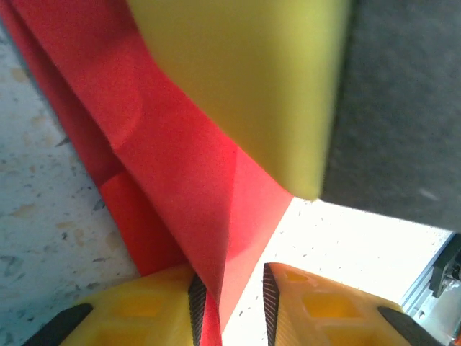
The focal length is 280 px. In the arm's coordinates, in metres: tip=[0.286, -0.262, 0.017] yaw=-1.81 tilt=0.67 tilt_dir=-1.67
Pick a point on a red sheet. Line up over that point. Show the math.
Red sheet: pixel (186, 196)
Spot straight below the gripper: (223, 265)
Gap right in the picture ≈ -0.013 m
Gap up in the picture ≈ 0.033 m
Picture right, in the arm's axes = (cos(yaw), sin(yaw)) = (cos(-1.81), sin(-1.81)) = (-0.237, -0.972)
Picture up, in the arm's axes = (-sin(yaw), cos(yaw)) = (0.972, -0.237)
Move = gap right × picture right + gap up × picture up = -0.013 × (-0.237, -0.972) + 0.033 × (0.972, -0.237) = (0.035, 0.005) m
Goal = tip + move = (0.286, -0.262) + (0.035, 0.005) = (0.321, -0.257) m
Distance to move = √(0.035² + 0.005²) = 0.035 m
Lined up before the move (within 0.02 m)? 0.035 ≥ 0.02, so no
